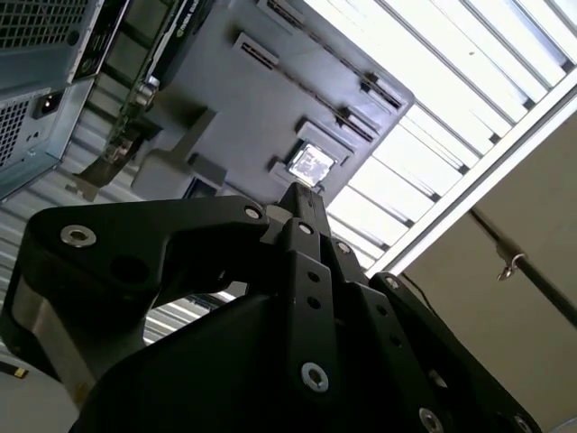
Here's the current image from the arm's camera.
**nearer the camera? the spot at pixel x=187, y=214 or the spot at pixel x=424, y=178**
The spot at pixel x=187, y=214 sits closer.

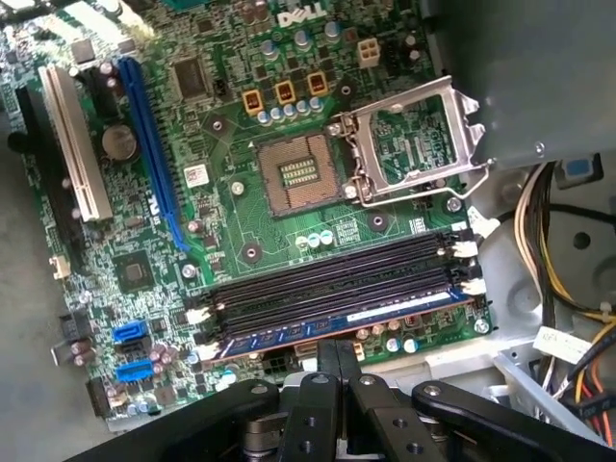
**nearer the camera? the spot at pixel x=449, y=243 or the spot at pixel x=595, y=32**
The spot at pixel x=595, y=32 sits closer.

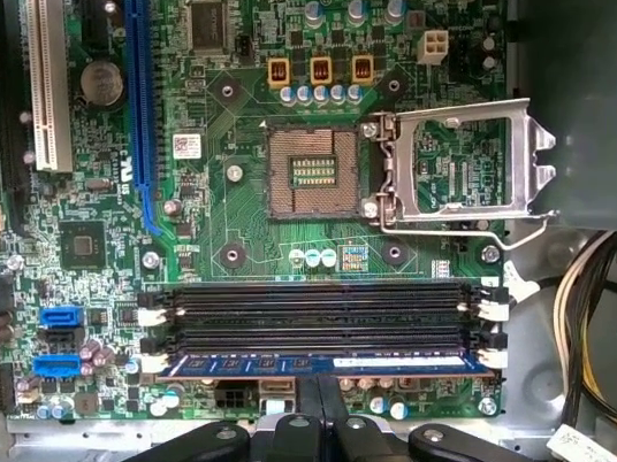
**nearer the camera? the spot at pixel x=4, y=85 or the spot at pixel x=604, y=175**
The spot at pixel x=604, y=175 sits closer.

